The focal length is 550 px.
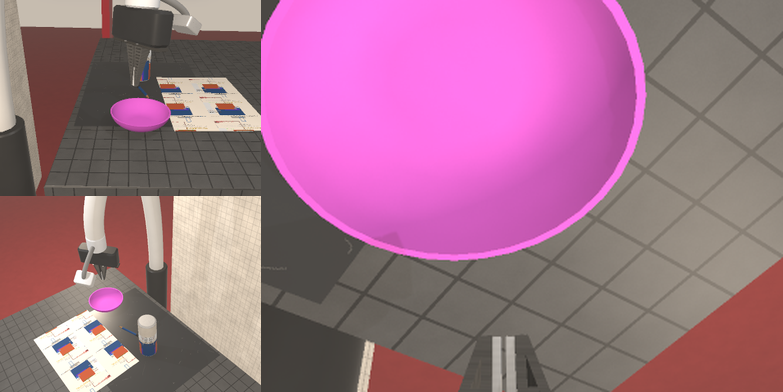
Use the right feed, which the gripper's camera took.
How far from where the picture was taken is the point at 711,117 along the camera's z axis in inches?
8.83

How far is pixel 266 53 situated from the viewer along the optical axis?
158mm

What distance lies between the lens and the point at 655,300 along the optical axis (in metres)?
0.29

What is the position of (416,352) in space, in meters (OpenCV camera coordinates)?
(-0.056, 0.082, 0.300)

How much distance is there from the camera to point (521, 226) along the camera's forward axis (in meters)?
0.22

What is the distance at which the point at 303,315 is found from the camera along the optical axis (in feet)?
0.90

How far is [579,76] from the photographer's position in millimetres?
196

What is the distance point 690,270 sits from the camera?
0.28m

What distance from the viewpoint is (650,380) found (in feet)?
5.78

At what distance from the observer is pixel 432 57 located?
0.631 feet
